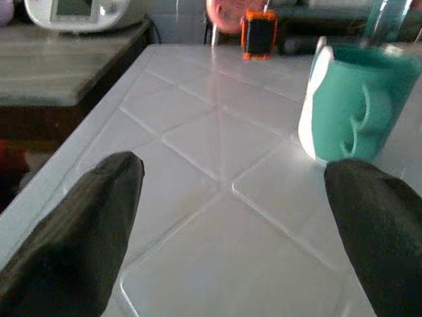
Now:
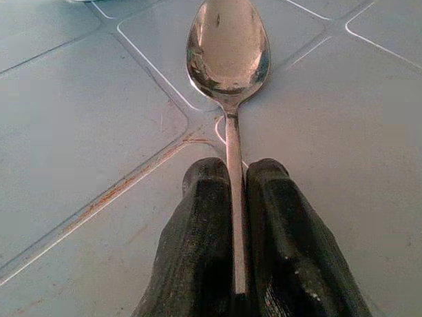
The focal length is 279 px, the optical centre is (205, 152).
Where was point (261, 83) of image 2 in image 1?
out of view
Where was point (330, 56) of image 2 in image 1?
out of view
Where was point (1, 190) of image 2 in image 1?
out of view
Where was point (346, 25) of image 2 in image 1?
out of view
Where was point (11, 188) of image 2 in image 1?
out of view
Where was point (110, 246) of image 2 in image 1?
out of view
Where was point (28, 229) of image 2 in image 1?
out of view
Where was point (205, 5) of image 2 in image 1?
out of view
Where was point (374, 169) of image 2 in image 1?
out of view
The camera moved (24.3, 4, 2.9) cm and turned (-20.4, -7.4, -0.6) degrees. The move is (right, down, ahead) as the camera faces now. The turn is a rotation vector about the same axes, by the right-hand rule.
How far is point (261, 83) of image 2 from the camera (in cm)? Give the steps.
In image 1: out of view, so can't triangulate
Depth ≈ 13.3 cm
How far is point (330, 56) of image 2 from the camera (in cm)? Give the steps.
In image 1: out of view, so can't triangulate
Depth ≈ 14.4 cm
